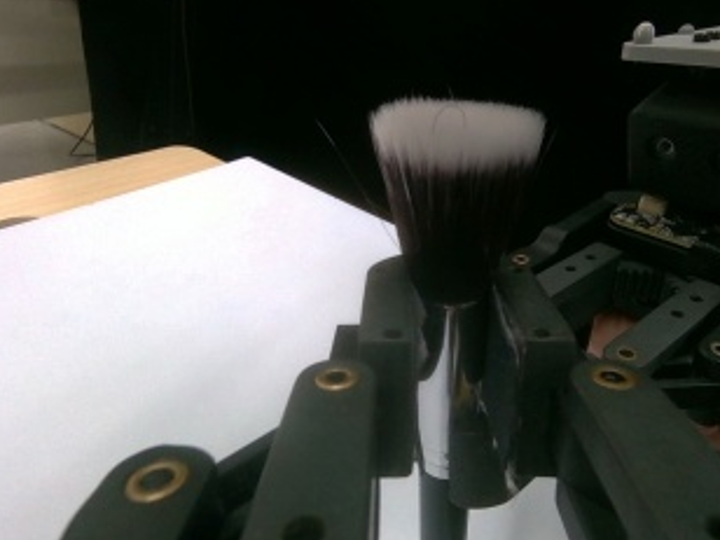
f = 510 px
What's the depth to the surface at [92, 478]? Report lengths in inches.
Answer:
9.9 inches
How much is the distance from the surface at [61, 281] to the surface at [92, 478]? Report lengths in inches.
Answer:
6.5 inches
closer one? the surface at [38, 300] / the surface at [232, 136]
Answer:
the surface at [38, 300]
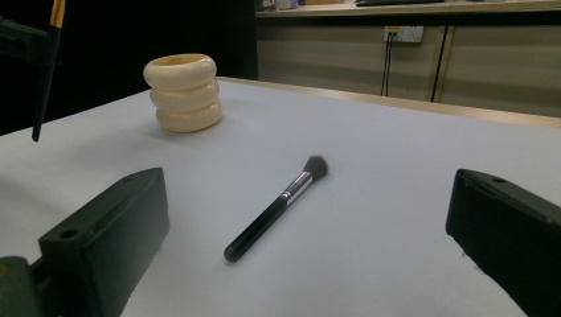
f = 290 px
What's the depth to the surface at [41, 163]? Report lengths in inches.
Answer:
14.9 inches
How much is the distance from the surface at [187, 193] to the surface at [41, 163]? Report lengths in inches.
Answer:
9.3 inches
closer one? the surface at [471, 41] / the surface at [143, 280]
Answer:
the surface at [143, 280]
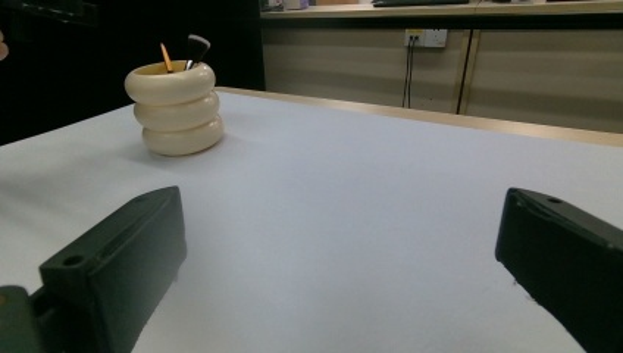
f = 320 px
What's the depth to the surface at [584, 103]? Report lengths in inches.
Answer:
49.2 inches
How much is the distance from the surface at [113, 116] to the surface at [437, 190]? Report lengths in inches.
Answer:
21.0 inches
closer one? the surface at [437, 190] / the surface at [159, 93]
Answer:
the surface at [437, 190]
